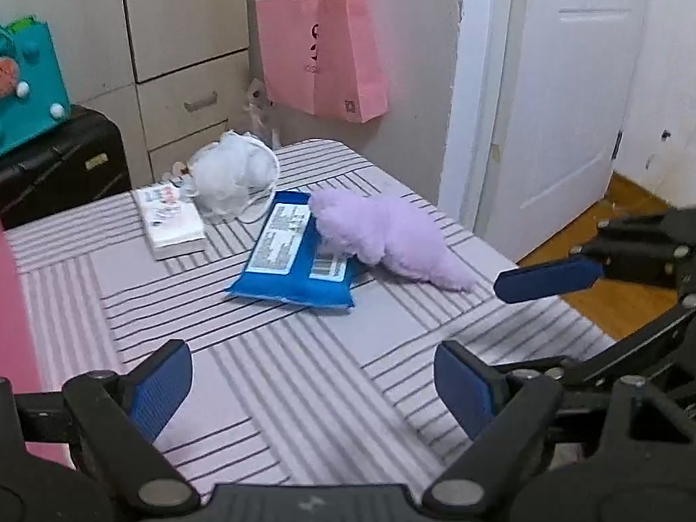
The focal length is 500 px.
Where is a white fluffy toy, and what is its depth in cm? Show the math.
Position in the image: (233, 171)
Edge pixels: (212, 220), (250, 134)
Size in the image = sqrt((250 - 212)**2 + (220 - 134)**2) = 94 px
Physical size ~ 7.7 cm
Distance from the camera = focal length * physical size / size in the image = 500 * 7.7 / 94 = 41.0 cm
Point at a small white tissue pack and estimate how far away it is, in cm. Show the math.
Position in the image: (170, 221)
Edge pixels: (143, 228), (197, 211)
Size in the image = sqrt((197 - 143)**2 + (228 - 211)**2) = 57 px
Physical size ~ 4.4 cm
Distance from the camera = focal length * physical size / size in the image = 500 * 4.4 / 57 = 38.6 cm
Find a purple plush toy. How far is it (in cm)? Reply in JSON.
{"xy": [390, 241], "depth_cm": 32.7}
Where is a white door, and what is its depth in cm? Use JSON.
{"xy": [571, 41], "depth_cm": 96.4}
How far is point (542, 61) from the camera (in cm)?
92.5
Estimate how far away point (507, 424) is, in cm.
8.0
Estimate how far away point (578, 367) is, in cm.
15.4
